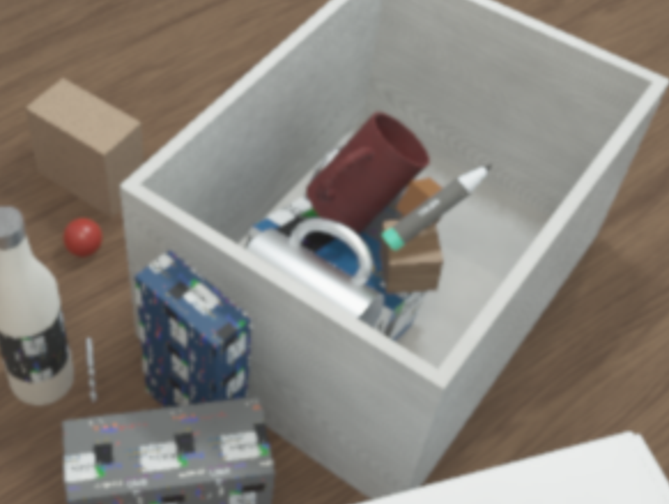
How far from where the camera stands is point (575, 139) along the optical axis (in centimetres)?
102.0

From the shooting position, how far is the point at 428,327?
39.51 inches

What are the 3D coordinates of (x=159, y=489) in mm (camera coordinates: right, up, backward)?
(-135, -182, -767)

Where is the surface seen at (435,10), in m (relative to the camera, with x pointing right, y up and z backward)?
(0.100, 0.242, -1.012)

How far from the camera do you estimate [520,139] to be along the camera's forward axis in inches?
41.75

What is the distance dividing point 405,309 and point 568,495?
301 mm

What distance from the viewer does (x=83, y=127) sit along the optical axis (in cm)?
99.4

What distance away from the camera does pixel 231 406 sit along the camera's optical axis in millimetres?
815

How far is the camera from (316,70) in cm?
98.7

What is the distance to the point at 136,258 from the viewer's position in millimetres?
860

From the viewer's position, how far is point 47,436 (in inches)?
35.13
